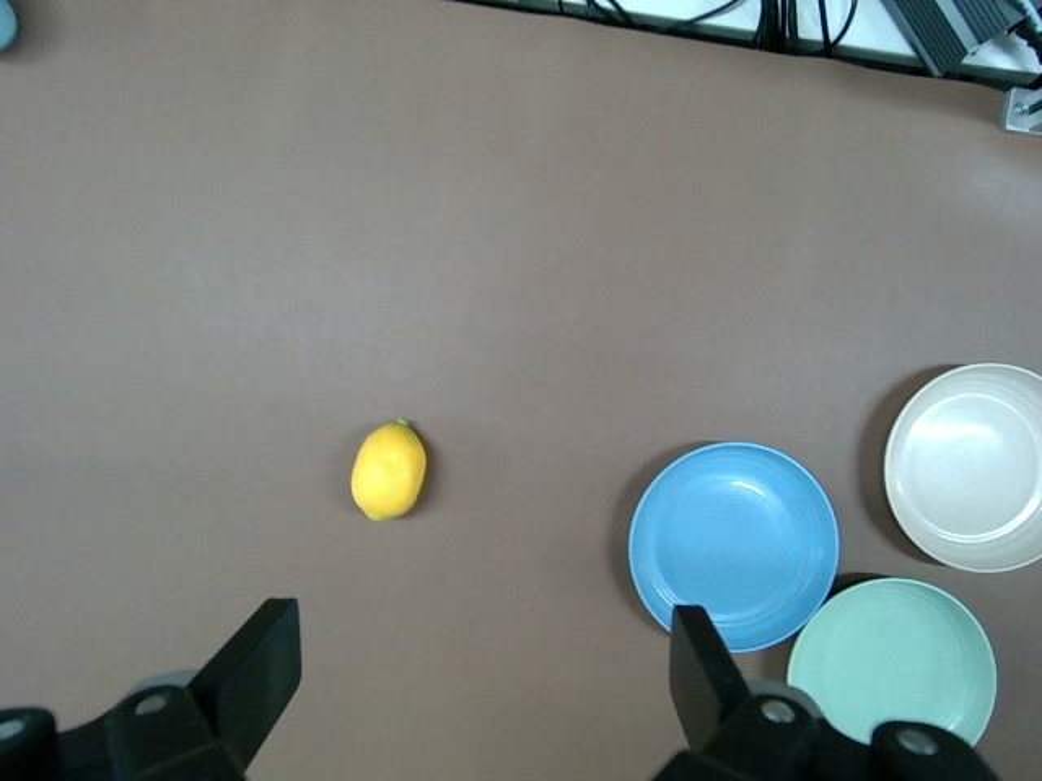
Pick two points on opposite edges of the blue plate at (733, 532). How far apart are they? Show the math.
True size ≈ 19.4 cm
Edges: (636, 510), (833, 576)
Size in pixels = sqrt((833 - 636)^2 + (576 - 510)^2) = 208 px
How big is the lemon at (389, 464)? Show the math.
True size ≈ 8.6 cm
Edges: (389, 423), (389, 518)
Size in pixels = 518 - 423 = 95 px
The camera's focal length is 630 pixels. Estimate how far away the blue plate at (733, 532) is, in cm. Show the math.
Depth = focal length * true size / size in pixels = 630 * 19.4 / 208 = 58.8 cm
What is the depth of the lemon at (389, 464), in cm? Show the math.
Depth = focal length * true size / size in pixels = 630 * 8.6 / 95 = 57.0 cm
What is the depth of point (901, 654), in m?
0.601
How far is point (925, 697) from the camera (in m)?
0.603
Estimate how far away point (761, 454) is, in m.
0.590
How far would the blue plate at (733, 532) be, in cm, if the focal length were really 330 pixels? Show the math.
Depth = focal length * true size / size in pixels = 330 * 19.4 / 208 = 30.8 cm
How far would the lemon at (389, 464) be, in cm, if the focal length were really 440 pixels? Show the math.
Depth = focal length * true size / size in pixels = 440 * 8.6 / 95 = 39.8 cm
